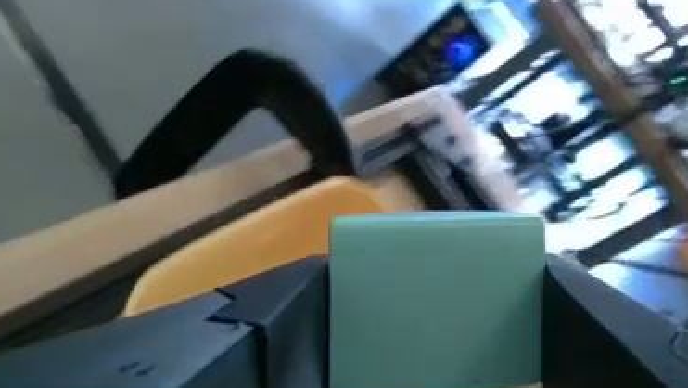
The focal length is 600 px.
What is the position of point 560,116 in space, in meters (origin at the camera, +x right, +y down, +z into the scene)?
(1.015, -0.365, 2.757)

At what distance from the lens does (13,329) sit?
0.182 m

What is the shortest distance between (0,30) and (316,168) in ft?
4.245

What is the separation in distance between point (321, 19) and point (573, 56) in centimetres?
119.7

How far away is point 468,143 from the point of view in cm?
55.4

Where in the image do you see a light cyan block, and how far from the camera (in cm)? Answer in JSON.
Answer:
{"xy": [434, 305], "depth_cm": 9.4}

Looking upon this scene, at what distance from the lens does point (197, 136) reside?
13.50 inches

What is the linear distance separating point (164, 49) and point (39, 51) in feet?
1.165

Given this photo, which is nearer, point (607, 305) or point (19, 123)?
point (607, 305)

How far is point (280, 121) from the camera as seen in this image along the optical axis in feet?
1.062

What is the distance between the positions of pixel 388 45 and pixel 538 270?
2689mm

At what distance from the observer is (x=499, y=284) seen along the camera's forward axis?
0.095 metres

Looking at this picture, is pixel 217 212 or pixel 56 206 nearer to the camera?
pixel 217 212

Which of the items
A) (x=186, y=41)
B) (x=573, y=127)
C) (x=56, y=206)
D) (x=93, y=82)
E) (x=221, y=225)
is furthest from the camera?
(x=573, y=127)

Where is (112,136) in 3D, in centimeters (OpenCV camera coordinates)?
(-52.2, -13.1, 137.9)

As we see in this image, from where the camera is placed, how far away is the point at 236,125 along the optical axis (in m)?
0.342

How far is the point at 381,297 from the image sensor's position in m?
0.094

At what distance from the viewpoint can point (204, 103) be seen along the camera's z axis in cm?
33.5
